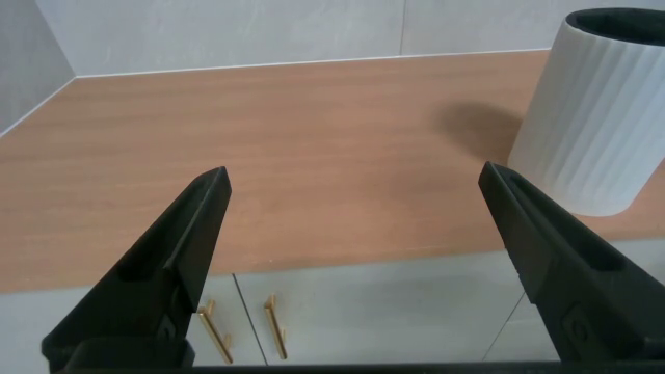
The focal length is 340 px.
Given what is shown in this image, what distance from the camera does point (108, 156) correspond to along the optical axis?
0.517 meters

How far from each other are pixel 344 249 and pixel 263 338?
0.219 metres

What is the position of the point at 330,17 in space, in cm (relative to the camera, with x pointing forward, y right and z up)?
(74.8, -0.2, 39.0)

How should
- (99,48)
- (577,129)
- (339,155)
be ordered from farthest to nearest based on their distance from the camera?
(99,48)
(339,155)
(577,129)

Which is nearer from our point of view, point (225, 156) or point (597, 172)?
point (597, 172)

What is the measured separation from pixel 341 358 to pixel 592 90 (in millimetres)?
508

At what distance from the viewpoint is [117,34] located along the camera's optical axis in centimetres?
72.3

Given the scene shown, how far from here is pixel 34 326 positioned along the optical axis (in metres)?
0.392

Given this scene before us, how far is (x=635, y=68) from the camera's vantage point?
29.8 cm

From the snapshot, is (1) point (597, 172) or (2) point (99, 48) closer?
(1) point (597, 172)

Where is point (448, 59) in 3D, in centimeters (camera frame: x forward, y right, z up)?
(80.7, 28.0, 31.8)

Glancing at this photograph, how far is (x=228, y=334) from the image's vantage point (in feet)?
1.515

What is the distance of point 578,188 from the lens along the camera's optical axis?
380 millimetres

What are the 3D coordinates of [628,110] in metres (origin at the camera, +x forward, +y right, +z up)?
(0.318, 0.282, 0.078)

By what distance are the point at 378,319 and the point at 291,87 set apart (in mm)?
475

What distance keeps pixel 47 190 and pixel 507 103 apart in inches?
29.66

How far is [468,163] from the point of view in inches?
18.87

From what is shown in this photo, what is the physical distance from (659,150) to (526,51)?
0.618 m

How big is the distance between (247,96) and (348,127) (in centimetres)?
23.5

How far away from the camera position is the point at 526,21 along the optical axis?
2.618 ft

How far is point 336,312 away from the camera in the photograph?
0.450 meters

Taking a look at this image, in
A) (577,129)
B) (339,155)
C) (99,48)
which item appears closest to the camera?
(577,129)

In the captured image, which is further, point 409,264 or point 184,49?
point 184,49
